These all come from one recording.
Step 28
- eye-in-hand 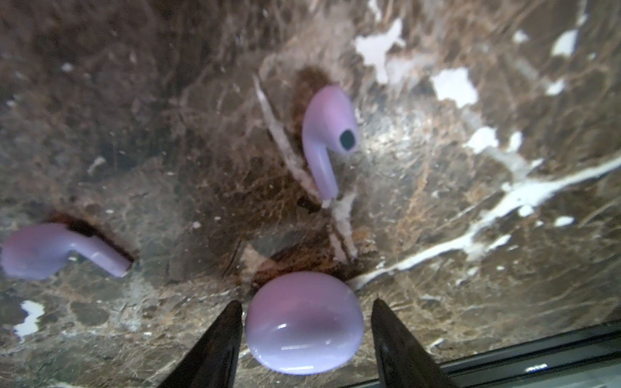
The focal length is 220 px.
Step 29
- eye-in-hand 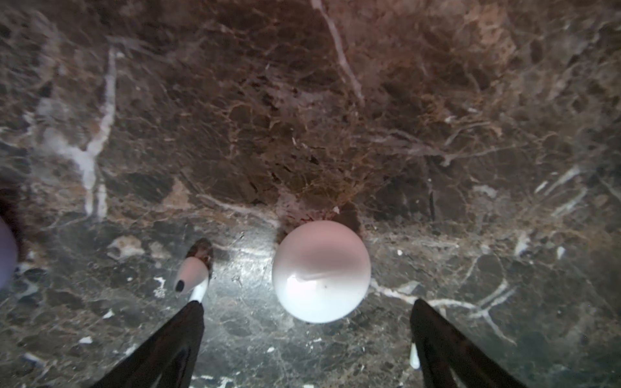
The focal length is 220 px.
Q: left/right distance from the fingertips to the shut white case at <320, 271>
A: 0.3 inches to the right
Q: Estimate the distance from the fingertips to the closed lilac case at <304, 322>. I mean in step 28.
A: 0.7 inches
